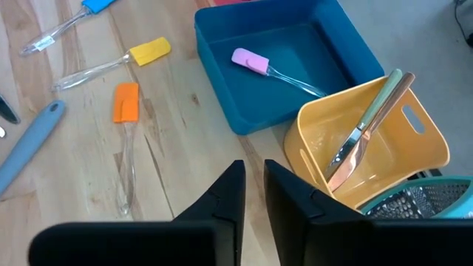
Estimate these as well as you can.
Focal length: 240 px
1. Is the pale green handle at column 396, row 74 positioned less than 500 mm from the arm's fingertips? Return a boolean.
True
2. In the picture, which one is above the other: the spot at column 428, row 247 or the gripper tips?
The gripper tips.
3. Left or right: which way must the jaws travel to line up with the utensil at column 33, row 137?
Left.
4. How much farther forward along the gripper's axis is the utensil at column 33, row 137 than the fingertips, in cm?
~16.6 cm.
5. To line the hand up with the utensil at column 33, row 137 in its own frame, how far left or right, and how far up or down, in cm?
Left 25.1 cm and down 5.1 cm.
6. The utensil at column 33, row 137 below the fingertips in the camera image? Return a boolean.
False.
